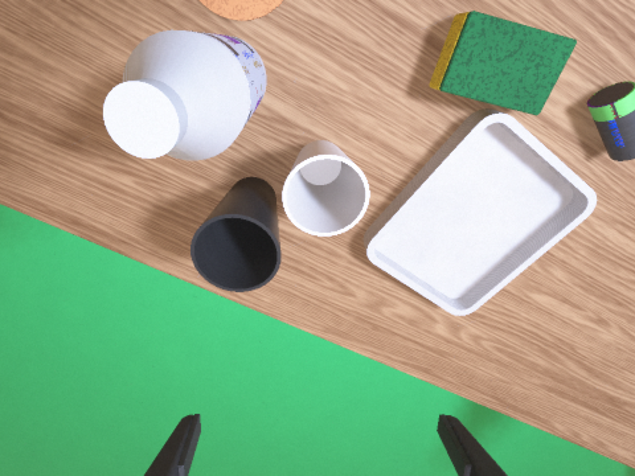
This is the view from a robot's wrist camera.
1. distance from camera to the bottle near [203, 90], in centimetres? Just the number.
16.8
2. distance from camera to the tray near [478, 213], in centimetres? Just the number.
39.0
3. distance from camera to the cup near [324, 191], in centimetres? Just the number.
35.5
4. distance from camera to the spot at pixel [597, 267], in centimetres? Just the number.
43.3
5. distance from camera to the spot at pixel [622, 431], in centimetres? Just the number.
58.0
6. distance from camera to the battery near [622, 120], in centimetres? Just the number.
32.3
